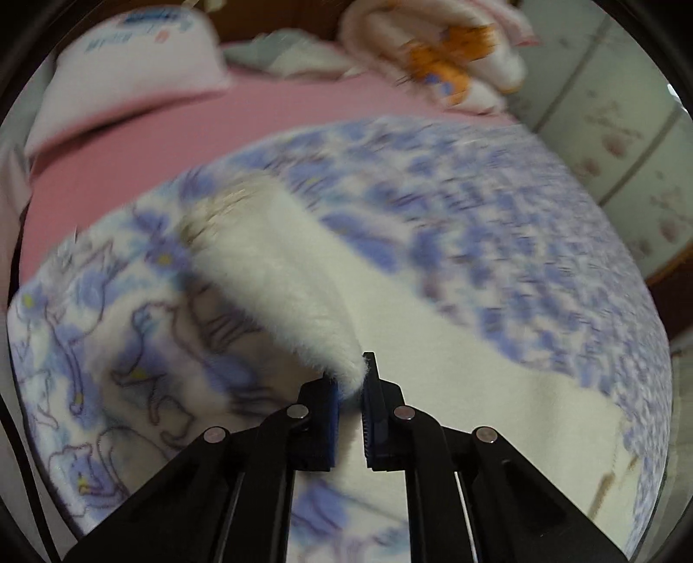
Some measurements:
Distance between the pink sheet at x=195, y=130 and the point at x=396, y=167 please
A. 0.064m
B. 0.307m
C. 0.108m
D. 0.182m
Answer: B
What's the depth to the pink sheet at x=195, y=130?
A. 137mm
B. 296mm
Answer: B
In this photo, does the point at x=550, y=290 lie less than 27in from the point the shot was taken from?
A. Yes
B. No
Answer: A
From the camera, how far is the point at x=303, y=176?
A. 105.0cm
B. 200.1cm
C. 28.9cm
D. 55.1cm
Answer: C
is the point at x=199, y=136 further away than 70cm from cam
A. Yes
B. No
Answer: B
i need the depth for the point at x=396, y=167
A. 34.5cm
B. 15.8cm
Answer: A
